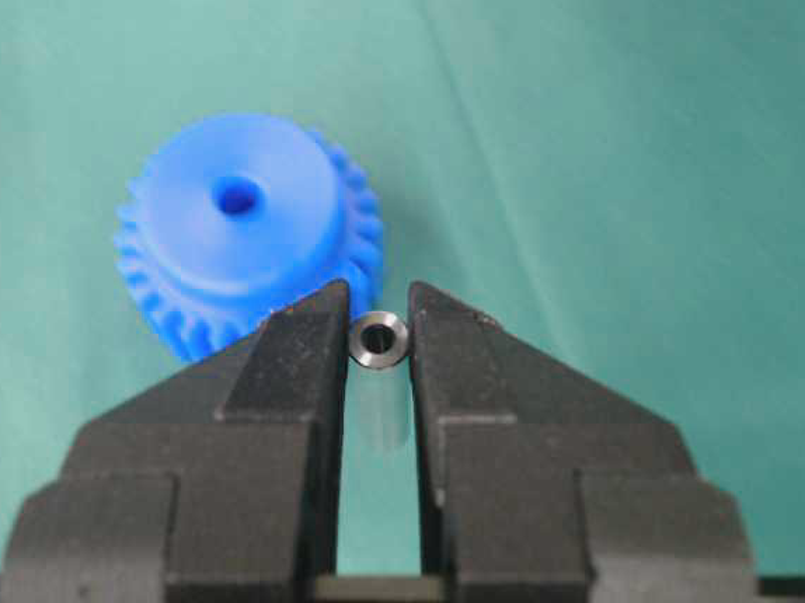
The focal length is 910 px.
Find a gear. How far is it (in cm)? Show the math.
Location: (250, 211)
Edge pixels: (118, 262), (371, 193)
Size in the image = sqrt((371 - 118)^2 + (262 - 193)^2) = 262 px
True size: about 7.8 cm
Depth = focal length * true size / size in the image = 910 * 7.8 / 262 = 27.1 cm
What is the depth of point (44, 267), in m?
0.301
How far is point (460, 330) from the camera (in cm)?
12.6
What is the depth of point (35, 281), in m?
0.299
